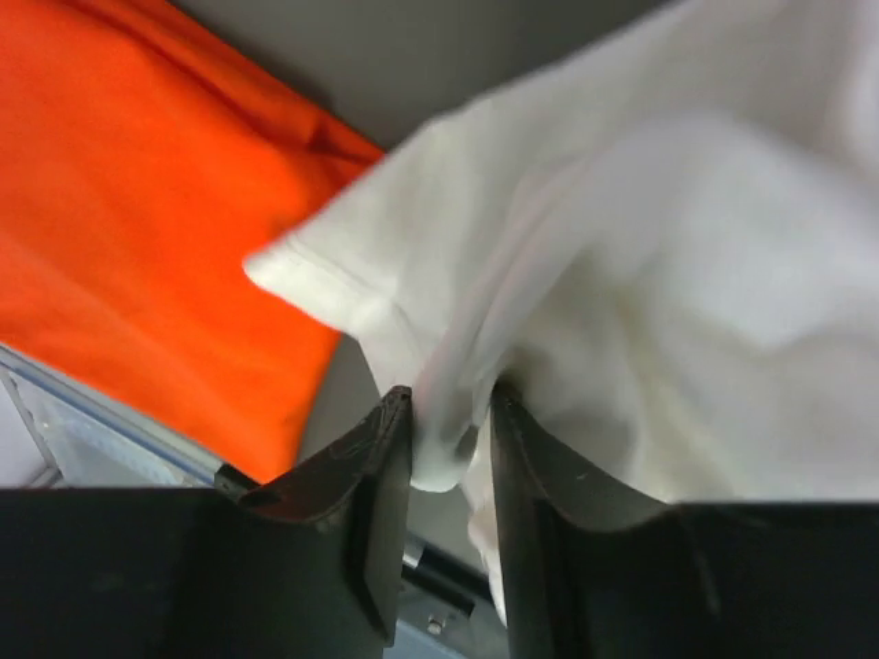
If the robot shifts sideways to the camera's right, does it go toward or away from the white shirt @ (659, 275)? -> toward
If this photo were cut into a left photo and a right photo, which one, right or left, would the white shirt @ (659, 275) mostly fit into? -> right
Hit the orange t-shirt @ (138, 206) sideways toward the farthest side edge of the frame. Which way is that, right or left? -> right
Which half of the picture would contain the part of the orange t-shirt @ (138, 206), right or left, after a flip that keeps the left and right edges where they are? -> left
